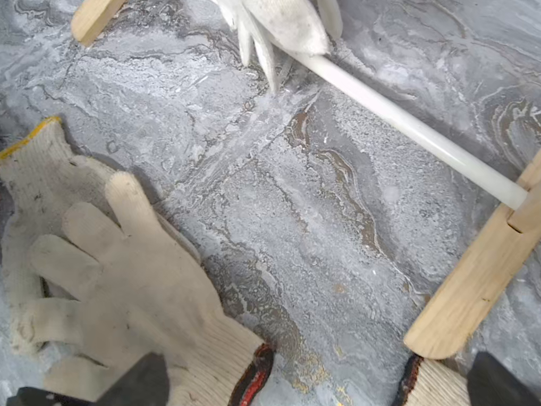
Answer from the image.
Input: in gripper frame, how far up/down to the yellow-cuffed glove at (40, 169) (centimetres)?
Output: Down by 5.9 cm.
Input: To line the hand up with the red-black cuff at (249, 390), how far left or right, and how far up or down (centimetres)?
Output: Left by 5.0 cm, then down by 15.0 cm.
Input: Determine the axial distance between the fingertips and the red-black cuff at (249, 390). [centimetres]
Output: 9.6 cm.
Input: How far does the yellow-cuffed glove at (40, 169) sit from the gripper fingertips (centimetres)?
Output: 35.5 cm.
